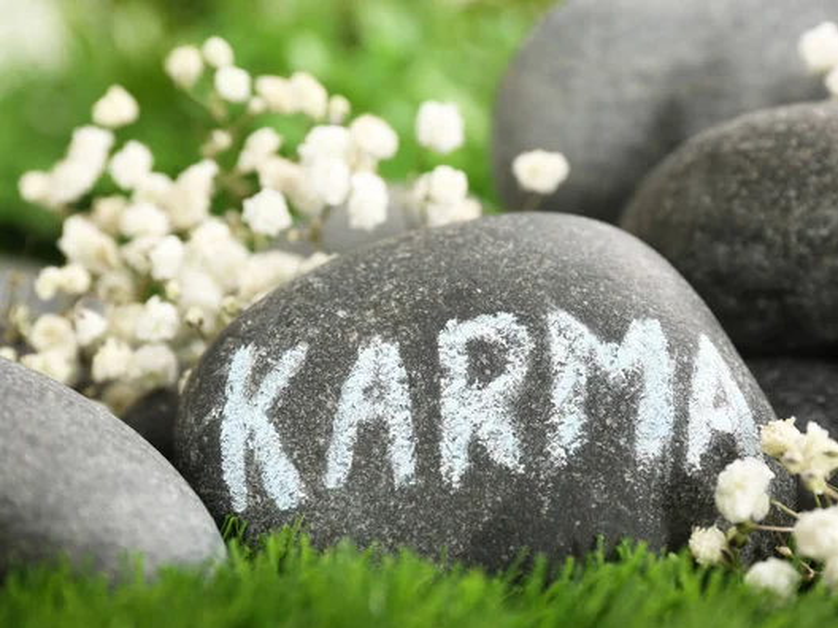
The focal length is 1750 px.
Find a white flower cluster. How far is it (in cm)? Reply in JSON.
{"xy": [205, 218], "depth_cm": 30.5}
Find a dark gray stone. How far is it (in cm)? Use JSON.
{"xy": [475, 395], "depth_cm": 23.7}
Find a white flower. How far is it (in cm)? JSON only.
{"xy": [826, 533], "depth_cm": 21.3}
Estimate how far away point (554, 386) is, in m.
0.237
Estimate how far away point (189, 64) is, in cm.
30.6
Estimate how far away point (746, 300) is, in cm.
28.3
